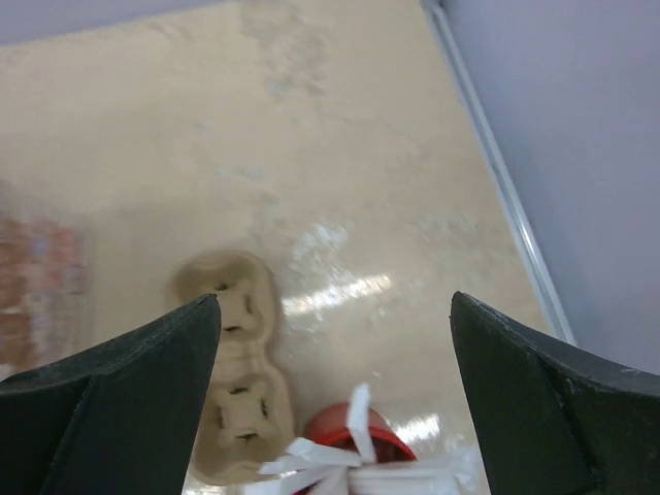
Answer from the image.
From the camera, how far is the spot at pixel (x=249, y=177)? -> about 49.7 centimetres
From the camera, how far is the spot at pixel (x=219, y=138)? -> about 50.6 centimetres
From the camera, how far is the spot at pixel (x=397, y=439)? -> about 30.1 centimetres
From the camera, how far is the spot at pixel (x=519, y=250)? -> about 49.6 centimetres
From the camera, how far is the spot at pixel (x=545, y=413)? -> about 8.1 centimetres
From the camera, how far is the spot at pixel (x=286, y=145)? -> about 50.9 centimetres
